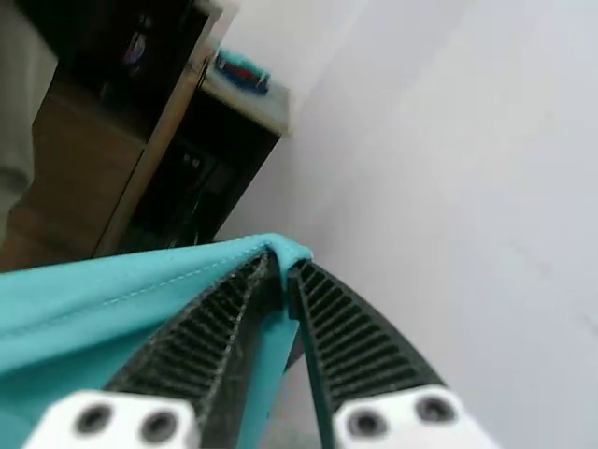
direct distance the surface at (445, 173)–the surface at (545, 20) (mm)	277
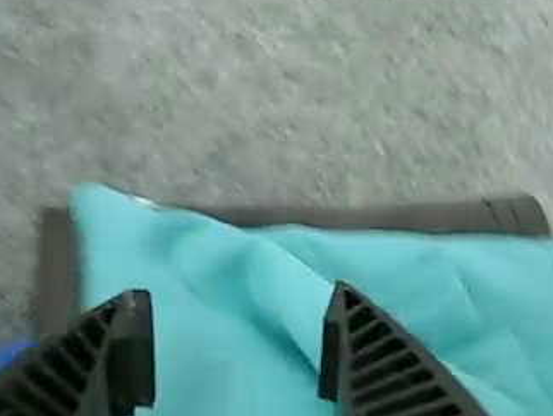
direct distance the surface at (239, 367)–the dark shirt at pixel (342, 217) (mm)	95
